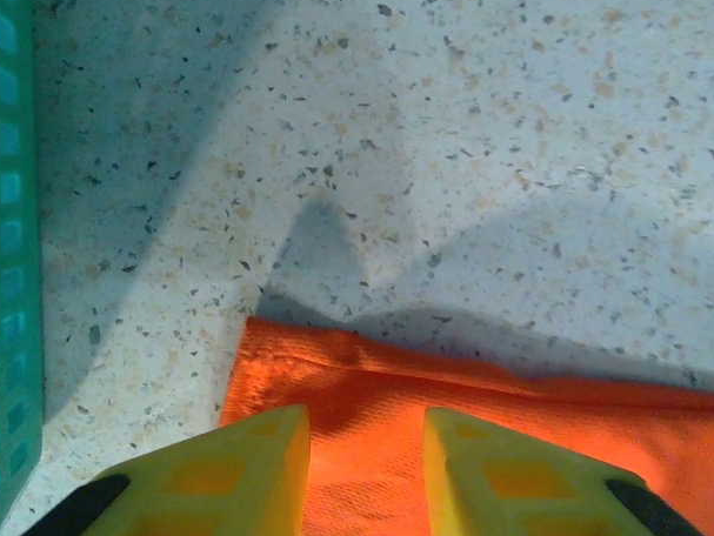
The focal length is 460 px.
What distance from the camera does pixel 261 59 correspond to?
0.115m

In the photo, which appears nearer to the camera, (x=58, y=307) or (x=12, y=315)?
(x=12, y=315)

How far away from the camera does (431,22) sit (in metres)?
0.115

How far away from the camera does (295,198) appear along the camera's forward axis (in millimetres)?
121

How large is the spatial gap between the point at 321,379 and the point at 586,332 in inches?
2.95

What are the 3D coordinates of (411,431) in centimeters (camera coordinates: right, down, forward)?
(1.5, 4.4, 12.4)

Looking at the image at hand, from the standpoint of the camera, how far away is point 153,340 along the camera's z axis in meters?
0.126

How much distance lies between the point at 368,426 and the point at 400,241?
5.0cm

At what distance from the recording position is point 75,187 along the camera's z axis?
119mm

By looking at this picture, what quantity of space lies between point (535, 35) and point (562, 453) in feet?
0.328

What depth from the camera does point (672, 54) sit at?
117mm

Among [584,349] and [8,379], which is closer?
[8,379]

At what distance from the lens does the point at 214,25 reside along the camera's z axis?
114mm

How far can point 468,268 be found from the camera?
12.4 cm

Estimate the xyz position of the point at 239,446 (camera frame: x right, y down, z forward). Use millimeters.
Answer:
(-19, 28, 73)

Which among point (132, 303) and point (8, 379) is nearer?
point (8, 379)

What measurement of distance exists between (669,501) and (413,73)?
0.140 meters

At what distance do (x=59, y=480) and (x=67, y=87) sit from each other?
0.109 metres

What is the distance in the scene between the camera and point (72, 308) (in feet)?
0.407

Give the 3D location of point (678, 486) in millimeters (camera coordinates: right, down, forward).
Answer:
(92, 62, 130)
